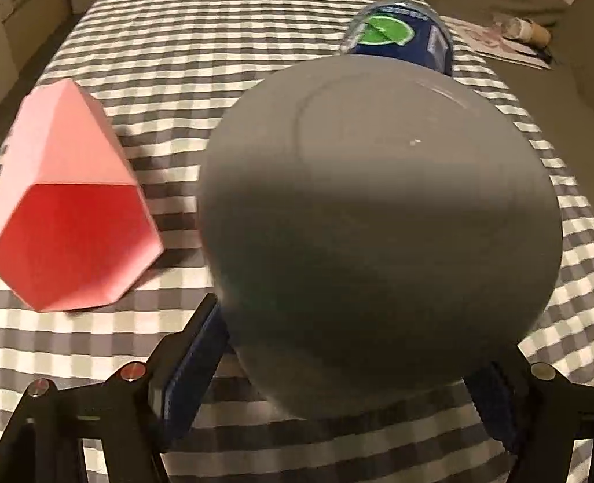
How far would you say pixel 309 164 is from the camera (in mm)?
60

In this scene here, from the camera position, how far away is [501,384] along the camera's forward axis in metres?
0.07

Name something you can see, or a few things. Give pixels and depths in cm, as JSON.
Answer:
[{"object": "pink cup", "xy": [67, 205], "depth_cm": 9.4}, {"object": "checked tablecloth", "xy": [246, 31], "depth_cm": 25.6}, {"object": "grey cup", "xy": [378, 227], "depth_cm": 5.6}]

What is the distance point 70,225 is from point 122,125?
11.2 cm

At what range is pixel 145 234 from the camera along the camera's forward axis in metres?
0.13

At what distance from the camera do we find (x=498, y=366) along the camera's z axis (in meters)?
0.07

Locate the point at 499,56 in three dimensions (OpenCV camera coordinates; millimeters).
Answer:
(512, -468, 712)

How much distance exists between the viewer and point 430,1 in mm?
775

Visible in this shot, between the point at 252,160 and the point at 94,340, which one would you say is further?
the point at 94,340

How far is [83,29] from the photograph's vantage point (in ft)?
0.82

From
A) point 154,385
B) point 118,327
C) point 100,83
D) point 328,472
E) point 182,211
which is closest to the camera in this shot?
point 154,385

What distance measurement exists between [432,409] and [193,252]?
119 millimetres

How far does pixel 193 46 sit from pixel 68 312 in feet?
0.69

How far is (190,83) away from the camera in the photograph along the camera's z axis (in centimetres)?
21.3

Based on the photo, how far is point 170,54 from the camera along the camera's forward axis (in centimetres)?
23.1

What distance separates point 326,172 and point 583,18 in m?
1.20

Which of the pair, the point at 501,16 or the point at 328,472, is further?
the point at 501,16

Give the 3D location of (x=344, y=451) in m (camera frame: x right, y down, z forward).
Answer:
(0.015, 0.078, 0.114)
